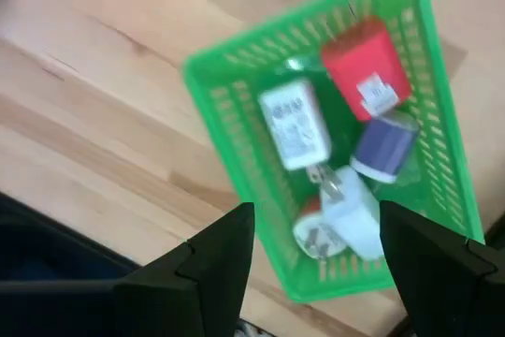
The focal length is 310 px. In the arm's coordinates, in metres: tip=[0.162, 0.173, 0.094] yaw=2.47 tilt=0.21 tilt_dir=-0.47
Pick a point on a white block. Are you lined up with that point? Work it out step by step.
White block: at (295, 122)
Going straight down, the gripper lands at: (341, 135)
Gap right in the picture ≈ -0.023 m
Gap up in the picture ≈ 0.018 m
Picture right, in the arm's axes = (cos(yaw), sin(yaw)) = (cos(2.47), sin(2.47)) = (-0.783, 0.622)
Picture up, in the arm's axes = (-sin(yaw), cos(yaw)) = (-0.622, -0.783)
Move = gap right * picture right + gap up * picture up = -0.023 * (-0.783, 0.622) + 0.018 * (-0.622, -0.783) = (0.007, -0.028) m
Target = tip + move = (0.162, 0.173) + (0.007, -0.028) = (0.169, 0.145) m
Distance to move = sqrt(0.007^2 + (-0.028)^2) = 0.029 m
Lined up (within 0.02 m)? 0.029 >= 0.02, so no
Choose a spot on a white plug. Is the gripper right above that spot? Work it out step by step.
White plug: at (348, 217)
Going straight down, the gripper lands at: (341, 135)
Gap right in the picture ≈ 0.009 m
Gap up in the picture ≈ -0.037 m
Picture right, in the arm's axes = (cos(yaw), sin(yaw)) = (cos(2.47), sin(2.47)) = (-0.783, 0.622)
Picture up, in the arm's axes = (-sin(yaw), cos(yaw)) = (-0.622, -0.783)
Move = gap right * picture right + gap up * picture up = 0.009 * (-0.783, 0.622) + (-0.037) * (-0.622, -0.783) = (0.016, 0.035) m
Target = tip + move = (0.162, 0.173) + (0.016, 0.035) = (0.178, 0.208) m
Distance to move = sqrt(0.016^2 + 0.035^2) = 0.038 m
Lined up (within 0.02 m)? 0.038 >= 0.02, so no
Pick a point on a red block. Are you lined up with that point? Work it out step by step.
Red block: at (368, 62)
Going straight down, the gripper lands at: (341, 135)
Gap right in the picture ≈ 0.012 m
Gap up in the picture ≈ 0.049 m
Picture right, in the arm's axes = (cos(yaw), sin(yaw)) = (cos(2.47), sin(2.47)) = (-0.783, 0.622)
Picture up, in the arm's axes = (-sin(yaw), cos(yaw)) = (-0.622, -0.783)
Move = gap right * picture right + gap up * picture up = 0.012 * (-0.783, 0.622) + 0.049 * (-0.622, -0.783) = (-0.040, -0.031) m
Target = tip + move = (0.162, 0.173) + (-0.040, -0.031) = (0.122, 0.142) m
Distance to move = sqrt((-0.040)^2 + (-0.031)^2) = 0.051 m
Lined up (within 0.02 m)? 0.051 >= 0.02, so no
